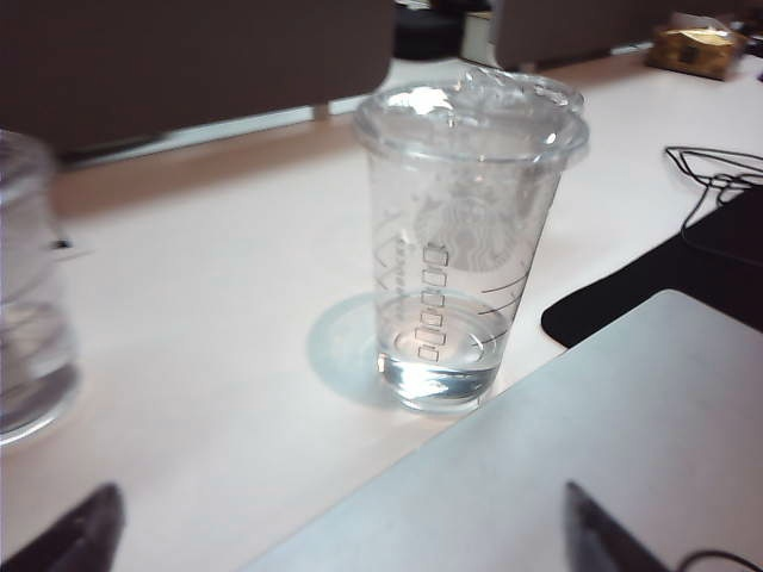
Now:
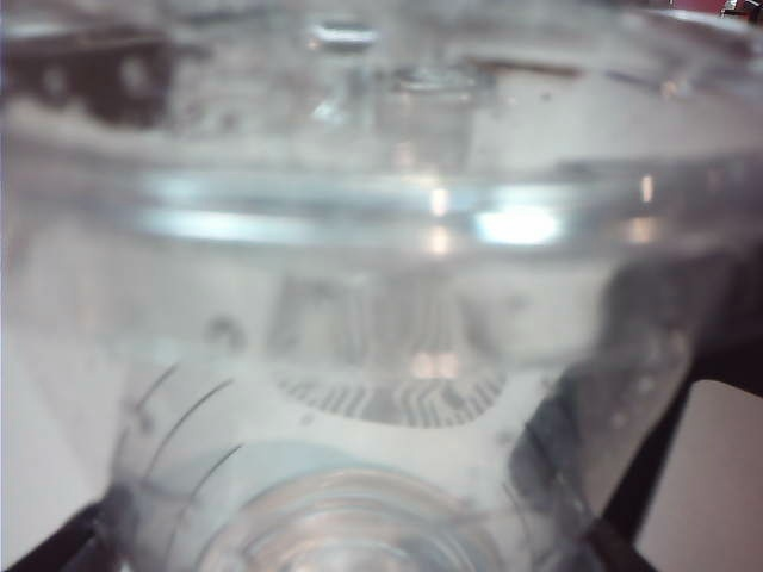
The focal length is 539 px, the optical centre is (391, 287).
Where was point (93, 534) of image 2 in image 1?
on the gripper
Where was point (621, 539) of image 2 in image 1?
on the gripper
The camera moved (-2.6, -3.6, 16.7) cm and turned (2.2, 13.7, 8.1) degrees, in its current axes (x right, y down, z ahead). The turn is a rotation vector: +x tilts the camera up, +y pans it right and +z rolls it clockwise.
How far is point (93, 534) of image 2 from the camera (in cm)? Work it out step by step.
Same point in image 1: it moves with the camera, so can't triangulate
Depth by eye ≈ 8.6 cm
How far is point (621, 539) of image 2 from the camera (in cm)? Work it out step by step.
Same point in image 1: it moves with the camera, so can't triangulate
Depth by eye ≈ 8.2 cm
